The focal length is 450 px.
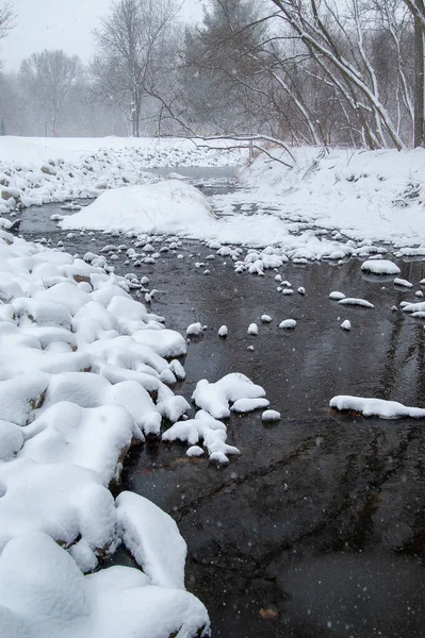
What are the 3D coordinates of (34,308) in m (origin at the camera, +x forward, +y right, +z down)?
(3.87, -1.51, -0.09)

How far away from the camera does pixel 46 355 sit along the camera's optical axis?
10.5 feet

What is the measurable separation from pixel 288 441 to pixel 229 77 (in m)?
13.8

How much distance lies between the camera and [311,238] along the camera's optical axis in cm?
801

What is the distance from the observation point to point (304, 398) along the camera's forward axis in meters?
3.31

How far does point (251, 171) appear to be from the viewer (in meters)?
17.7

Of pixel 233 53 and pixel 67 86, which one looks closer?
pixel 233 53

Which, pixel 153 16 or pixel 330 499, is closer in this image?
pixel 330 499

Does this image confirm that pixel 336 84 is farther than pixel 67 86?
No

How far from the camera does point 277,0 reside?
35.0ft

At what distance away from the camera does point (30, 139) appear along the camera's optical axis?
26.5 metres

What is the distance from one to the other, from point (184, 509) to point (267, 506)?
423 mm

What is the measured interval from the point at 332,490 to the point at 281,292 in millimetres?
3376

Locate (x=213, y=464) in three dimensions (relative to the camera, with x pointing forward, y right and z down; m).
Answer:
(2.61, 0.01, 0.84)

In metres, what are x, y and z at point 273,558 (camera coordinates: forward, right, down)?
(2.03, 0.27, 1.07)

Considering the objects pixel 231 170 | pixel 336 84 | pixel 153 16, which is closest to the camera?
pixel 336 84

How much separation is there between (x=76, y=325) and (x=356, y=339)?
2570mm

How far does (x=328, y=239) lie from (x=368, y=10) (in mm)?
8149

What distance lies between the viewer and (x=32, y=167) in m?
14.4

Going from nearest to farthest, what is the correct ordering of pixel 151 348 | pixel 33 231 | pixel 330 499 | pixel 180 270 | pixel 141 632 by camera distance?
pixel 141 632, pixel 330 499, pixel 151 348, pixel 180 270, pixel 33 231

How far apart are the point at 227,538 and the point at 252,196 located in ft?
42.3

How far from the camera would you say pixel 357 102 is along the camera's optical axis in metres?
11.6

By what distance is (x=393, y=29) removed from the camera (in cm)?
1230
